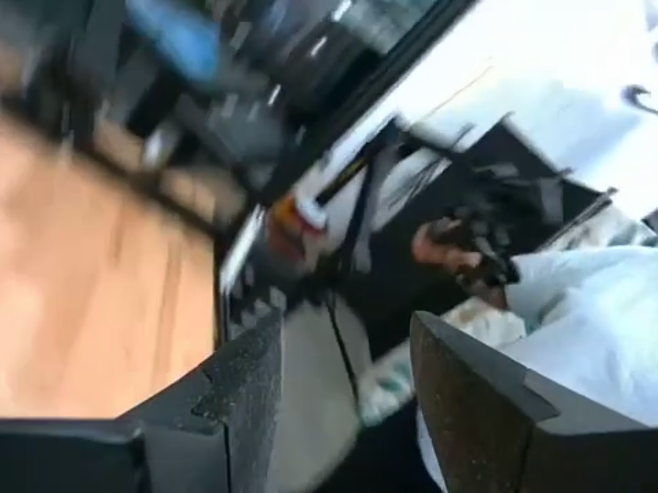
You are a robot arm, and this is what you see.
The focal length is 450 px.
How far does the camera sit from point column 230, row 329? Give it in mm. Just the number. 707
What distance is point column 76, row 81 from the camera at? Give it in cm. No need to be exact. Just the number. 65
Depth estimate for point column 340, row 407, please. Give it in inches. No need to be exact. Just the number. 99
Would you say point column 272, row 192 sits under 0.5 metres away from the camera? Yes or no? No.
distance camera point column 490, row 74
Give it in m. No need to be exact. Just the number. 3.04
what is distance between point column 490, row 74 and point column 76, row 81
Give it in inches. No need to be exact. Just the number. 116
